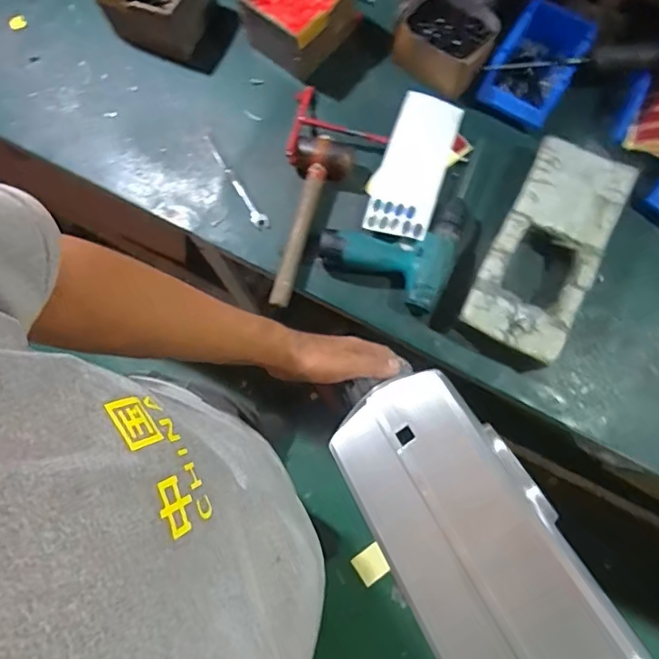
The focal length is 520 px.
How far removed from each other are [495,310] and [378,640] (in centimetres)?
102.3

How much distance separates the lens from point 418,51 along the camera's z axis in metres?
0.819

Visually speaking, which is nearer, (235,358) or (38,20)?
(235,358)

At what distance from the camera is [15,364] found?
0.204 metres

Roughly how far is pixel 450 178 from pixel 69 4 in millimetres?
742

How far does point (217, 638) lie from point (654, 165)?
86.6 cm

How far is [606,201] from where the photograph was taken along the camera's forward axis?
2.448 ft

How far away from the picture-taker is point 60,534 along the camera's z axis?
0.184 m

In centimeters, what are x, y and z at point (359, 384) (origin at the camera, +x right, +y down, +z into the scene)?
(3.3, 5.9, 56.5)

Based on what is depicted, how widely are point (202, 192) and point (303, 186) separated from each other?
167mm

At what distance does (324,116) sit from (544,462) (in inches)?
39.13

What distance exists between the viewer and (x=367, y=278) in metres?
0.823

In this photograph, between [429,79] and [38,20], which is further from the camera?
[38,20]

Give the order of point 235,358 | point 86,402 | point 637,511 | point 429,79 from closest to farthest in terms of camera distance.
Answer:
point 86,402 < point 235,358 < point 429,79 < point 637,511

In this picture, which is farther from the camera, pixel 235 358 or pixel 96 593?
pixel 235 358

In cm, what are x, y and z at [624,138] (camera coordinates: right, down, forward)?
(46.6, -30.2, 80.0)

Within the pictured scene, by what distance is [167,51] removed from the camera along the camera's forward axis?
879 millimetres

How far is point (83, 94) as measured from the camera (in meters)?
0.877

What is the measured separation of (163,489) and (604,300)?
0.755 m

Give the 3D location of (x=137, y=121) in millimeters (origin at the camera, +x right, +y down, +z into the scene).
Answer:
(-323, -349, 870)

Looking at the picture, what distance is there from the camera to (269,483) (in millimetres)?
376

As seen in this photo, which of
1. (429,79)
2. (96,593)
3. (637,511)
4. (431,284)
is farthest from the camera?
(637,511)

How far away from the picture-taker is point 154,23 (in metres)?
0.827
